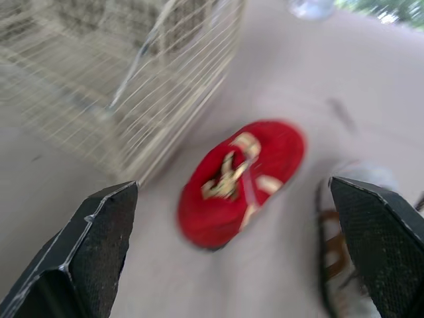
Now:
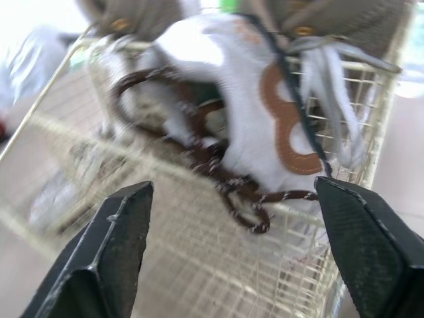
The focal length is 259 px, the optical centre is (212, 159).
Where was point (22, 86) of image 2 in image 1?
out of view
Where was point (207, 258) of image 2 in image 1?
[93, 104]
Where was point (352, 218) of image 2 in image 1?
on the gripper
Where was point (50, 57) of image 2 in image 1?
out of view
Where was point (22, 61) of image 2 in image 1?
out of view
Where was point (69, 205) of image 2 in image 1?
out of view
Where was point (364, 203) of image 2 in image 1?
on the gripper
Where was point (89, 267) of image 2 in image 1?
on the gripper
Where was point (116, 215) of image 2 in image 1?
on the gripper
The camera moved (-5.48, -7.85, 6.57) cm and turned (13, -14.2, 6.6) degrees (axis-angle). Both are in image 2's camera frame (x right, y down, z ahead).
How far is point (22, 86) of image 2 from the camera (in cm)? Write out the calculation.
In image 1: out of view, so can't triangulate
Depth by eye ≈ 65.3 cm
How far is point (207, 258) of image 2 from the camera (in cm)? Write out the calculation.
In image 1: (93, 104)
Lens distortion: small
Corrected for the turn = (93, 104) rotated by (-13, 14.2, -6.6) degrees = (164, 175)
Parallax in y = 175 - 258 = -83 px
Pixels from centre = 175 - 159 = 16 px
Depth = (focal length × move down - pixels from centre × move ahead) / parallax = (259 × (-7.85) - 16 × 6.57) / (-83) = (-2033.15 - 105.12) / (-83) = -2138.27 / (-83) = 25.8 cm
